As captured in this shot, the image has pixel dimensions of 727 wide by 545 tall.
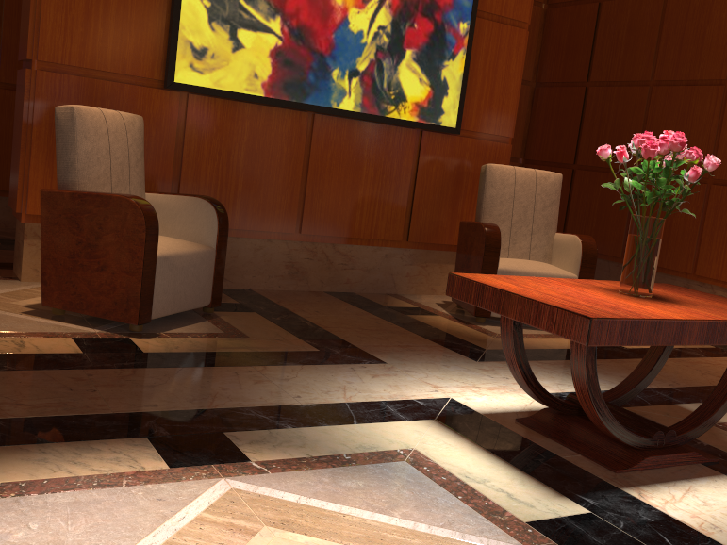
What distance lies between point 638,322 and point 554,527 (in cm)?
66

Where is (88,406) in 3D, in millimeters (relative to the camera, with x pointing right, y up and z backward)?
(-880, -430, -2714)

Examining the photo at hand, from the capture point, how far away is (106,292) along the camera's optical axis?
147 inches

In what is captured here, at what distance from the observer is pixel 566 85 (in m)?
8.29

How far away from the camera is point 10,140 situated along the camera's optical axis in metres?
6.41

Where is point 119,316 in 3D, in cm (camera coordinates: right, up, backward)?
(-107, -19, -373)

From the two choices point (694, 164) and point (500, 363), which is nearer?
point (694, 164)

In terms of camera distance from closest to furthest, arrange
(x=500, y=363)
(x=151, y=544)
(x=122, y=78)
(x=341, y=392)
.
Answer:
(x=151, y=544) < (x=341, y=392) < (x=500, y=363) < (x=122, y=78)

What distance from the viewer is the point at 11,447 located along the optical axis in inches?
91.1

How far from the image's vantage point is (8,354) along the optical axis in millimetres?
3195

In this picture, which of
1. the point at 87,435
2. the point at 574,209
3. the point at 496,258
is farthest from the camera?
the point at 574,209

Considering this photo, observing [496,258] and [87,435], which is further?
[496,258]

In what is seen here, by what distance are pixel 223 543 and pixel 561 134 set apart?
23.2 ft

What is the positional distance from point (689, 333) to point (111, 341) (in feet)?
7.54

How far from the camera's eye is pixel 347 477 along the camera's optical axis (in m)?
2.38

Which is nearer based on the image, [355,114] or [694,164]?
[694,164]

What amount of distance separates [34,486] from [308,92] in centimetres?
341

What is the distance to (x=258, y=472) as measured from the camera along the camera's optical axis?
2337mm

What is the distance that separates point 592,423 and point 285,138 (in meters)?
2.81

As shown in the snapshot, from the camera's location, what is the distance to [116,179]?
407 centimetres

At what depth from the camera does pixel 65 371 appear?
3.07 metres

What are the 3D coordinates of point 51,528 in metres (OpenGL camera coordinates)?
(-0.69, -0.57, -1.89)

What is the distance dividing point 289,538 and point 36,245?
10.3ft
